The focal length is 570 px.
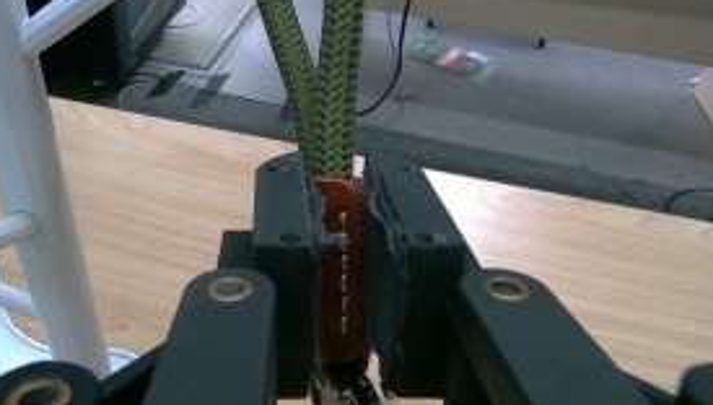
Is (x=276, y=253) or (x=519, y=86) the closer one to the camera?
(x=276, y=253)

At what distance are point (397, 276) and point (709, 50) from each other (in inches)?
60.49

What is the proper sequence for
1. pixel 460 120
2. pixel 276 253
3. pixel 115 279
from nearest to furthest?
pixel 276 253, pixel 115 279, pixel 460 120

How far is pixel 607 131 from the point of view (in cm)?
171.0

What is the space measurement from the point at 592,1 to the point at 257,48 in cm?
99.4

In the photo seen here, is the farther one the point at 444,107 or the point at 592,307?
the point at 444,107

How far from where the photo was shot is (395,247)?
3.15 inches

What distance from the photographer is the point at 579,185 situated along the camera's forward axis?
1.50 meters

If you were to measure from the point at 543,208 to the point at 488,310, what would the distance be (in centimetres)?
35.4

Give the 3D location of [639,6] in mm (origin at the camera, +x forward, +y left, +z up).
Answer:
(1296, -618, 434)

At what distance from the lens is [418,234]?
7.9 cm

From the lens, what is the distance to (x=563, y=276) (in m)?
0.36

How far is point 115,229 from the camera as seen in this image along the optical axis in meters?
0.33

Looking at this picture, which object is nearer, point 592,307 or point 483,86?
point 592,307

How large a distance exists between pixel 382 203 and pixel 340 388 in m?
0.03

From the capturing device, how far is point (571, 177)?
1.52 m

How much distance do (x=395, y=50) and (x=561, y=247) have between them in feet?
4.85

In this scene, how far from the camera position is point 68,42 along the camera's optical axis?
1.39m

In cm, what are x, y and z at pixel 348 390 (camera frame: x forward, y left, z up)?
(9.3, 0.2, -3.0)

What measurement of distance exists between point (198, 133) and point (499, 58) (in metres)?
1.70

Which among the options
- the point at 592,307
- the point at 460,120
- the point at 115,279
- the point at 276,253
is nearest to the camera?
the point at 276,253

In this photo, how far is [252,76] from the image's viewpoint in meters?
1.67

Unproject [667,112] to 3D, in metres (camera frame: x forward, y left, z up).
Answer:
(1.833, -0.945, 0.278)
